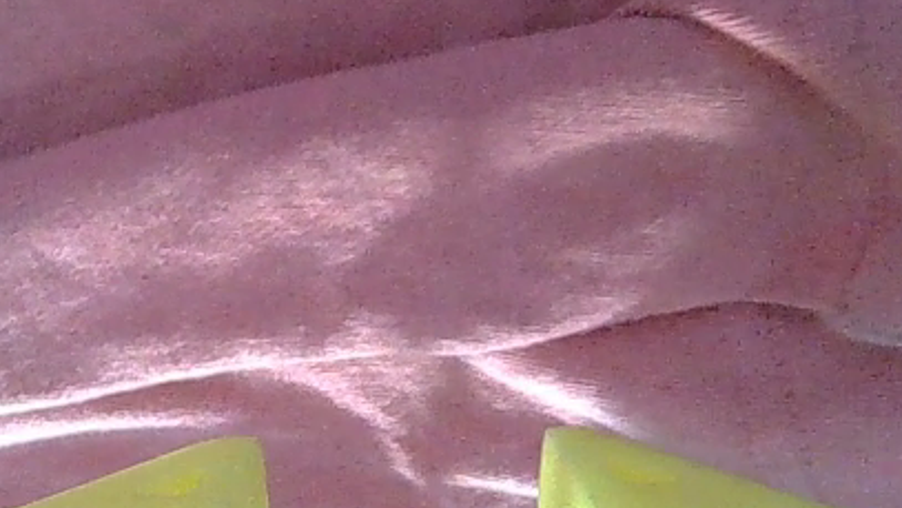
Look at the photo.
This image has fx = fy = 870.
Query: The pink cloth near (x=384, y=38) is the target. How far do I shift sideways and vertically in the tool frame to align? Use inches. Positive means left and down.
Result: (0.1, -1.2)
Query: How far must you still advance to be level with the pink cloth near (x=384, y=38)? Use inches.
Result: 2.2
